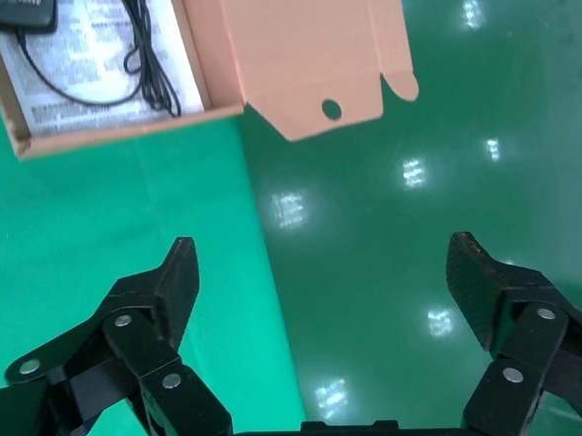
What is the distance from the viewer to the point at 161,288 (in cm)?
11.8

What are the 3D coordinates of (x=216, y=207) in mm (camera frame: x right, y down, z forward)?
(-74, -10, 431)

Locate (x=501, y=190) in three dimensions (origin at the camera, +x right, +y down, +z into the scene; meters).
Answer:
(0.343, -0.044, 0.701)

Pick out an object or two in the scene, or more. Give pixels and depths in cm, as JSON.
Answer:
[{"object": "glossy green floor", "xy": [426, 164], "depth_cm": 60.2}]

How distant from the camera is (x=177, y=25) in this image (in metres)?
0.40

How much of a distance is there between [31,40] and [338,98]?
284 mm

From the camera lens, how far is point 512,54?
70.5cm

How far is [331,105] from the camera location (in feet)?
1.51

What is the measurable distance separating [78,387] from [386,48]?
1.639ft

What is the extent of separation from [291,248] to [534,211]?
20.70 inches

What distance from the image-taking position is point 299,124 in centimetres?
44.0

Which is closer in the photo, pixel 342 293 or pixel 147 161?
pixel 147 161

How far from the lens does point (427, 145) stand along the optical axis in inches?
23.56

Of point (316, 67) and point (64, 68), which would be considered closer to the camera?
point (64, 68)

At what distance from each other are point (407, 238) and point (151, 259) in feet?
1.21

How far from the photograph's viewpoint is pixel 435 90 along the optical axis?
1.937ft

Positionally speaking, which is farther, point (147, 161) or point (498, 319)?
point (147, 161)

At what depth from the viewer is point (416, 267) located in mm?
628
